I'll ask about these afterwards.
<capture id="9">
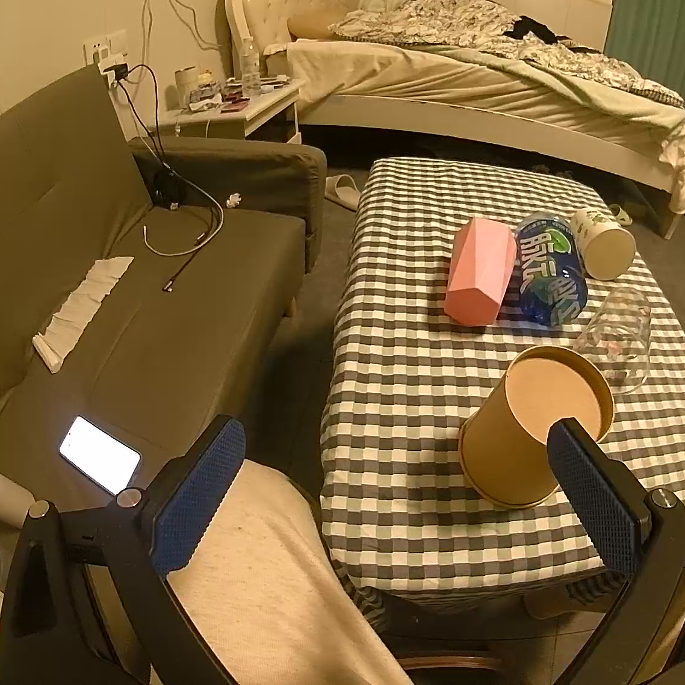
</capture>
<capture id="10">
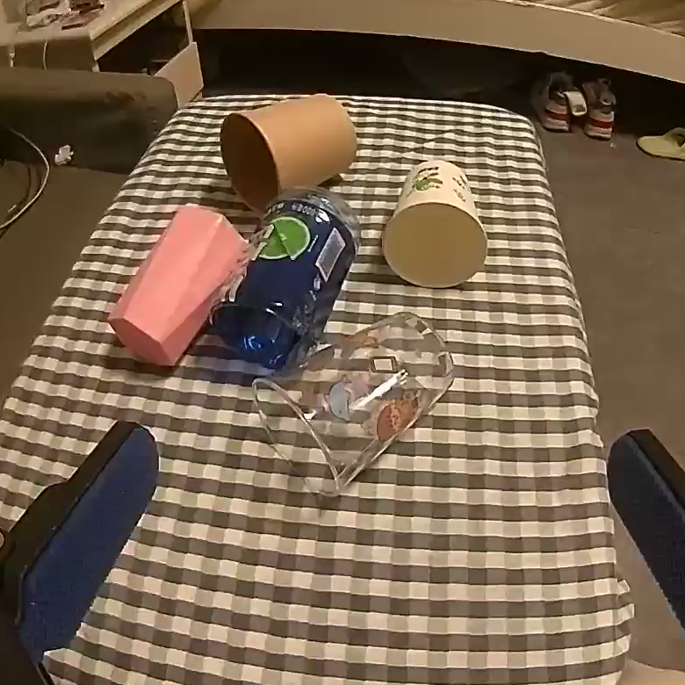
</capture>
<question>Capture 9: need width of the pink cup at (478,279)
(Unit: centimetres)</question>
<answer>Roughly 5.6 cm.</answer>
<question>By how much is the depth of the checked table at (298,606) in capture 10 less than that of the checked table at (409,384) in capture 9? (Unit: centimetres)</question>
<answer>5.6 cm.</answer>
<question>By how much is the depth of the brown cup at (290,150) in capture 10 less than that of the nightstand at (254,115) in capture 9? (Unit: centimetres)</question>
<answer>51.5 cm.</answer>
